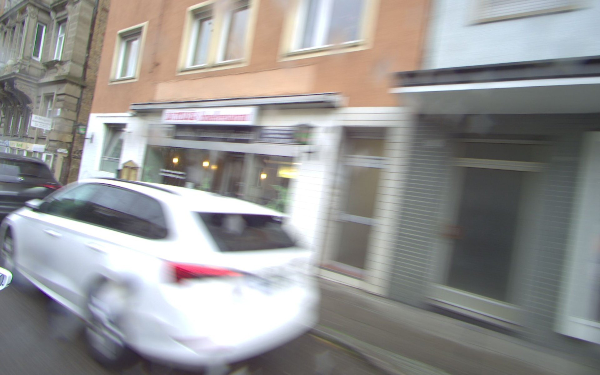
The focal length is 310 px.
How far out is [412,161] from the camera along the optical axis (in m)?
5.01

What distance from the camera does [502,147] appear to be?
462 centimetres

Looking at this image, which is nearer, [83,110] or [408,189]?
[408,189]

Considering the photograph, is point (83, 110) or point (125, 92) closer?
point (125, 92)

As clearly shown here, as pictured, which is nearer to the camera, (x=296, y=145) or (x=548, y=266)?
(x=548, y=266)

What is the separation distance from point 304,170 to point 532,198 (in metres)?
3.72

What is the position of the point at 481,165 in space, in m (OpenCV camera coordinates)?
(2.77, -0.46, 4.74)

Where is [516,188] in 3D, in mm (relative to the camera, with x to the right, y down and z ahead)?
(3106, -99, 4453)

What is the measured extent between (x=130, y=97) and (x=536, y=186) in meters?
11.4

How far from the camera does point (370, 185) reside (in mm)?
5779

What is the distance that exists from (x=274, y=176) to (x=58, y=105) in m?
10.2

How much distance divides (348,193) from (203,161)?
27.6 feet

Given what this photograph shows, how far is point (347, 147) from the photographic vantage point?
20.0 ft

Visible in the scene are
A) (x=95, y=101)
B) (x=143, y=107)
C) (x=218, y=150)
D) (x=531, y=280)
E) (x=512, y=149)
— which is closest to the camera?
(x=531, y=280)

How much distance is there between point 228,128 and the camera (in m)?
7.55

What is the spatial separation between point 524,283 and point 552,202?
45.0 inches

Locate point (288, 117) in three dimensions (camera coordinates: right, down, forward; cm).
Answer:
(-27, -158, 649)

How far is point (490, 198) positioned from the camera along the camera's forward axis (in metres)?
4.62

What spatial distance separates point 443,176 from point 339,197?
1999 millimetres

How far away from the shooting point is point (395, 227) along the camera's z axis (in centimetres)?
504

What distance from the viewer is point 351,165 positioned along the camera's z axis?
20.4 ft

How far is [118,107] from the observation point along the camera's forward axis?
35.8 feet

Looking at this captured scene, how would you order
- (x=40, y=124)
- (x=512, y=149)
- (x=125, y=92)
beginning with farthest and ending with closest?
(x=40, y=124) > (x=125, y=92) > (x=512, y=149)
